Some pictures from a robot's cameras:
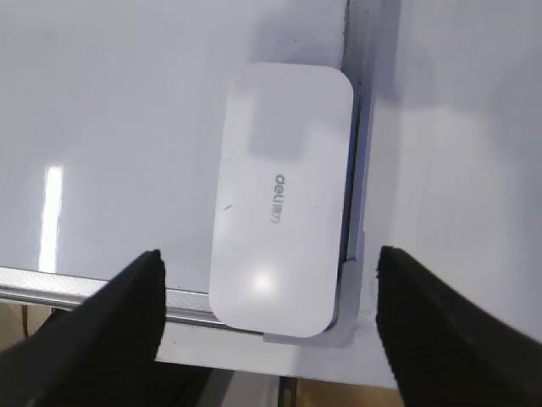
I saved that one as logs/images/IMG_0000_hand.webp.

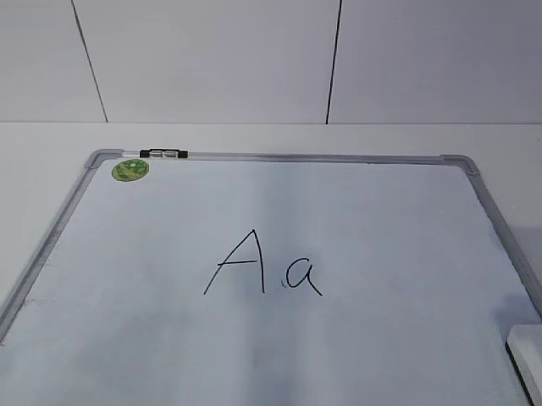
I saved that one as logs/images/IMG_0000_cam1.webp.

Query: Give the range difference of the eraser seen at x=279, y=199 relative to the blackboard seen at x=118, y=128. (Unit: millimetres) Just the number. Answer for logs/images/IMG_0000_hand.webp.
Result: -35
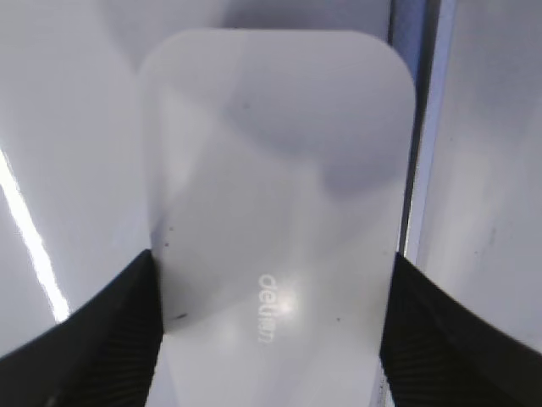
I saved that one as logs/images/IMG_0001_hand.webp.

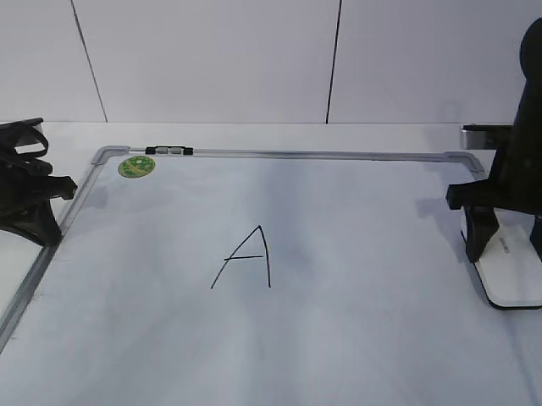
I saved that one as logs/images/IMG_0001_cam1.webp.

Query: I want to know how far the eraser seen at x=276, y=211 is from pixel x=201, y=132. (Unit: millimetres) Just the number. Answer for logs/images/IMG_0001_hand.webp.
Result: 26
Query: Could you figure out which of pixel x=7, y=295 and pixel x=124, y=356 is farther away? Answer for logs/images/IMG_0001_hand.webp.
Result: pixel x=7, y=295
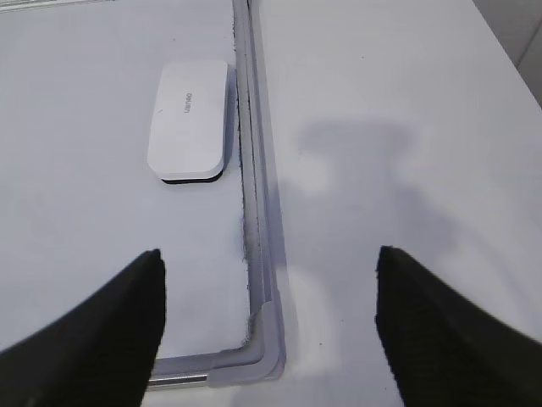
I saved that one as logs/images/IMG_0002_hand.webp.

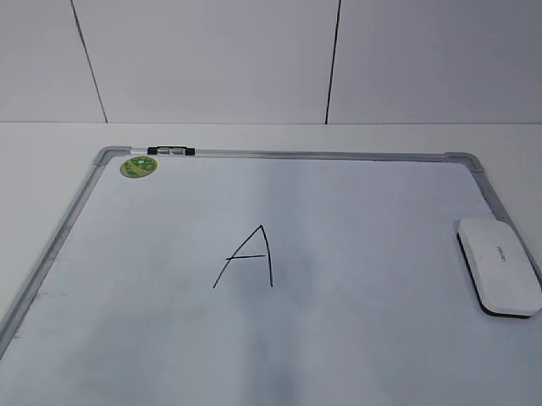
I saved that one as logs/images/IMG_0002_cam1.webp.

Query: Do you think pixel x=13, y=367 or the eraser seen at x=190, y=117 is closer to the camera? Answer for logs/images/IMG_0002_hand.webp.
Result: pixel x=13, y=367
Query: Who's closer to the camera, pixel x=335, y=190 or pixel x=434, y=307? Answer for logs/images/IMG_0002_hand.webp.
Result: pixel x=434, y=307
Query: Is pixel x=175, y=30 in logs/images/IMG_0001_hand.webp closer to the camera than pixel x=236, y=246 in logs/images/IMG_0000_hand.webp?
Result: Yes.
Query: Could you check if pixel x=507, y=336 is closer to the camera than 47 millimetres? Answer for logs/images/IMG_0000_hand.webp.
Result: No.
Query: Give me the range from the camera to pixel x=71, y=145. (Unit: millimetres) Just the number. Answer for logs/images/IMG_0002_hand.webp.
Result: 389
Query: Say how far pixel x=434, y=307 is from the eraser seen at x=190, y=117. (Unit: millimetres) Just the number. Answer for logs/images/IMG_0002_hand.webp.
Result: 305
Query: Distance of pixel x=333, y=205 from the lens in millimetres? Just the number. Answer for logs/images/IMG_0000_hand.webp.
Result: 206
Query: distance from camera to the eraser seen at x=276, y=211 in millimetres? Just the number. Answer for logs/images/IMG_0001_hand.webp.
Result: 99
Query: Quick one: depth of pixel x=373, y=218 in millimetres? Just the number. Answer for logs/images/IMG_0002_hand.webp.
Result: 338
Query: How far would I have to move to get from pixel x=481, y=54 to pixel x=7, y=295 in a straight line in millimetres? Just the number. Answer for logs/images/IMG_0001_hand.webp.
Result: 192
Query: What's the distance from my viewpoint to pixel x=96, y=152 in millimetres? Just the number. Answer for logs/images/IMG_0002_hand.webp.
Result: 383
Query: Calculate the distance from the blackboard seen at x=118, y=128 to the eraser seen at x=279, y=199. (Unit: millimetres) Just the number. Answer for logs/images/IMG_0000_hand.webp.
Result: 108
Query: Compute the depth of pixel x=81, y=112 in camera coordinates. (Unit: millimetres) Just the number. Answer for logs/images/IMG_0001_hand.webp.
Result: 130
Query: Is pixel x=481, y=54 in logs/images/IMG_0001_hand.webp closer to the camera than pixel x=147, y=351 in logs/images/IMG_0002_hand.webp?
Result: No.
